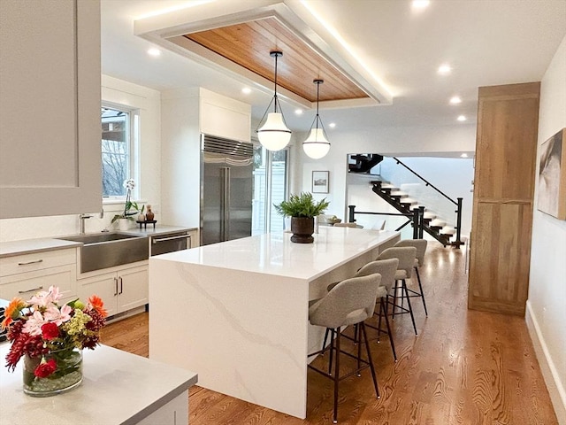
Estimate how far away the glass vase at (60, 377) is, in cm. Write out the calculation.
Edges: (22, 378), (82, 369)
Actual size ~ 16.5 cm
Apparent size = sqrt((82 - 22)**2 + (378 - 369)**2) = 61 px
Focal length ~ 400 px
Depth = focal length * actual size / apparent size = 400 * 16.5 / 61 = 108.2 cm
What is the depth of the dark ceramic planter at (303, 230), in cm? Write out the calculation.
Edges: (302, 216), (302, 243)
Actual size ~ 24.7 cm
Apparent size = 243 - 216 = 27 px
Depth = focal length * actual size / apparent size = 400 * 24.7 / 27 = 365.9 cm
